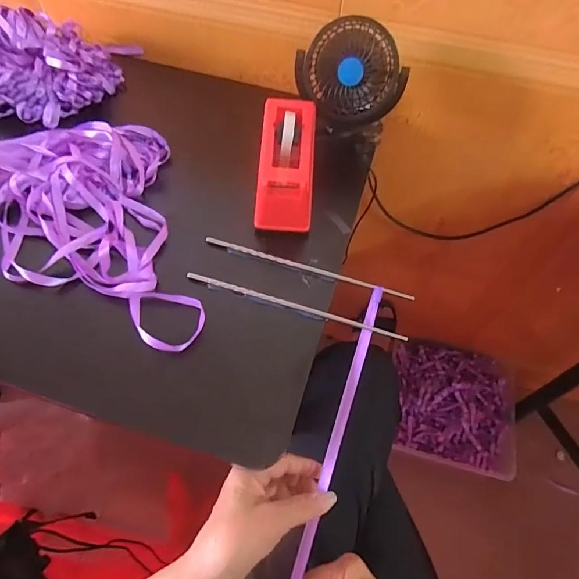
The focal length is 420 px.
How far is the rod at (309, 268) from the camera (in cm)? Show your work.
Opposite edges: (205, 239), (414, 300)
Real size ≈ 22.8 cm
Size in pixels = sqrt((414 - 205)^2 + (300 - 239)^2) = 218 px
Distance = focal length * real size / size in pixels = 420 * 22.8 / 218 = 43.9 cm
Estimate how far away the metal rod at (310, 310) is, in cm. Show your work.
Opposite edges: (186, 274), (407, 341)
Real size ≈ 22.8 cm
Size in pixels = sqrt((407 - 186)^2 + (341 - 274)^2) = 231 px
Distance = focal length * real size / size in pixels = 420 * 22.8 / 231 = 41.5 cm
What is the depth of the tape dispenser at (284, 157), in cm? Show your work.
Opposite edges: (291, 99), (281, 232)
Real size ≈ 15.0 cm
Size in pixels = sqrt((291 - 281)^2 + (232 - 99)^2) = 133 px
Distance = focal length * real size / size in pixels = 420 * 15.0 / 133 = 47.4 cm
